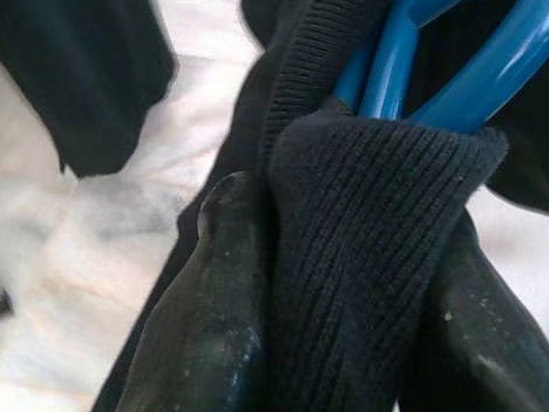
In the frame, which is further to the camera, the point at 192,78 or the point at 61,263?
the point at 192,78

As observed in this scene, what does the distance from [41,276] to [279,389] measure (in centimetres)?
81.3

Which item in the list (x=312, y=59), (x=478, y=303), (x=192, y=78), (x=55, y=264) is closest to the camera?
(x=478, y=303)

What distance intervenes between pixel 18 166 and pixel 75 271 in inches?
9.51

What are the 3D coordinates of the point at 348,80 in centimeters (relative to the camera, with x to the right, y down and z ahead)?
(1.4, -2.4, 8.8)

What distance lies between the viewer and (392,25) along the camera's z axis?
8.7cm

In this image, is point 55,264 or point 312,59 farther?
point 55,264

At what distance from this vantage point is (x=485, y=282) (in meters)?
0.060

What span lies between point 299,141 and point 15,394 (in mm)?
786

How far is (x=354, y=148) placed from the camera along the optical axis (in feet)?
0.205

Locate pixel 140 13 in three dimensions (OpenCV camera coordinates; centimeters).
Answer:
(-18.4, -26.4, 63.7)

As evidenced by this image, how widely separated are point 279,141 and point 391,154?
0.071 ft

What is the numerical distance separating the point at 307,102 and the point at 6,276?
826mm

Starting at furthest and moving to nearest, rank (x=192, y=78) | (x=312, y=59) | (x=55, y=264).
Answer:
(x=192, y=78) > (x=55, y=264) > (x=312, y=59)

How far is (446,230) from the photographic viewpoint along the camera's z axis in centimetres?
6.0

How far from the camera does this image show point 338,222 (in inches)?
2.42

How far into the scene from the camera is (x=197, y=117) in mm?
902

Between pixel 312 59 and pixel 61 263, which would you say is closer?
pixel 312 59

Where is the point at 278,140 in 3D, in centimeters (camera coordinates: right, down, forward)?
(0.1, -1.1, 7.8)

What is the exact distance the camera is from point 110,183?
845 millimetres

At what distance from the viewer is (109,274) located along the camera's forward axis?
775 mm

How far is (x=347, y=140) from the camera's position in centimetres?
6.3
